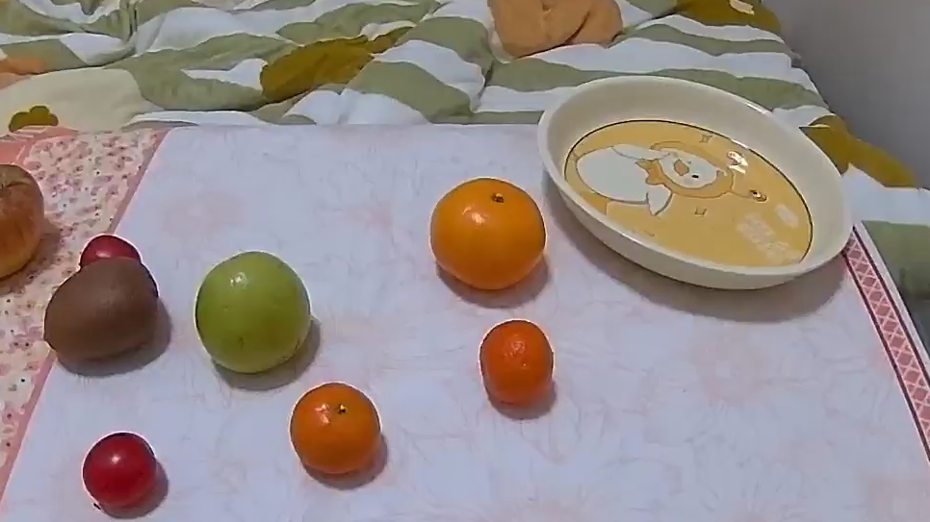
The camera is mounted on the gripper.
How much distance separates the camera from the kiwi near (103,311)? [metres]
0.317 metres.
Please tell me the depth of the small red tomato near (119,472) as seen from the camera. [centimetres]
27.7 centimetres.
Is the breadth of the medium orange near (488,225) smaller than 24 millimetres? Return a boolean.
False
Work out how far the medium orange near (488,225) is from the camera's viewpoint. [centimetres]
34.3 centimetres.
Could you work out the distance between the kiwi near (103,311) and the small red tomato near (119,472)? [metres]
0.085 metres.
